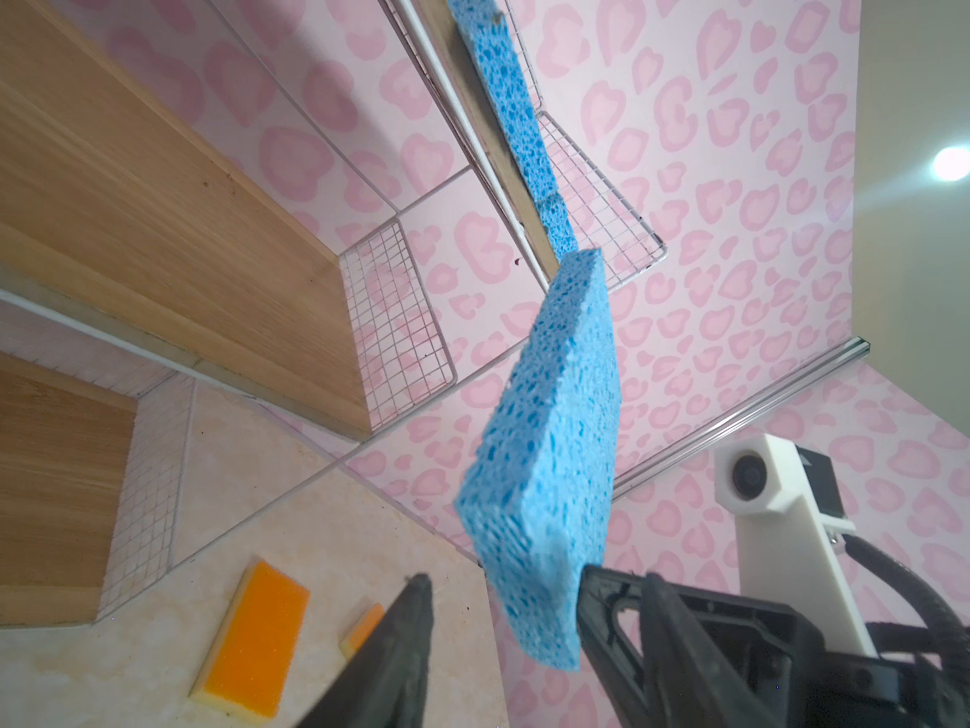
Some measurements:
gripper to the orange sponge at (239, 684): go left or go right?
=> left
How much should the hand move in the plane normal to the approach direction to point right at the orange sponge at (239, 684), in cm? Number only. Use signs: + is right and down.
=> (-24.9, 29.9)
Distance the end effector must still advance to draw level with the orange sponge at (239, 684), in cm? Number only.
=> 13.8
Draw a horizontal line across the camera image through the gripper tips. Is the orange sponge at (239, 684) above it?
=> No
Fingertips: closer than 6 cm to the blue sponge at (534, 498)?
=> Yes
